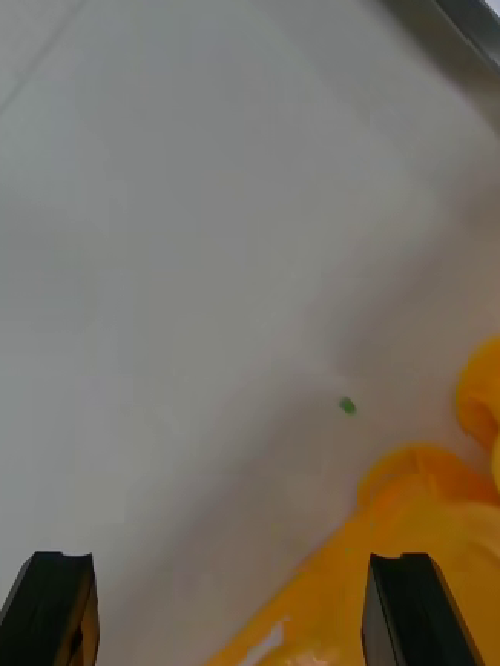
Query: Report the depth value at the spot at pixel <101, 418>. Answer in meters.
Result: It's roughly 0.268 meters from the lens.
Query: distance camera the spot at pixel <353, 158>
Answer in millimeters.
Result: The depth is 238 millimeters.
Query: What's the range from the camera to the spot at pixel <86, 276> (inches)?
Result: Depth: 9.9 inches.
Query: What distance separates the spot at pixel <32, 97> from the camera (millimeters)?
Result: That's 233 millimeters.
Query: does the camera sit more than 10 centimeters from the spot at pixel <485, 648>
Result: yes
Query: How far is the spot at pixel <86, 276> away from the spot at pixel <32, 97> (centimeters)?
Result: Roughly 7.6 centimeters in a straight line.
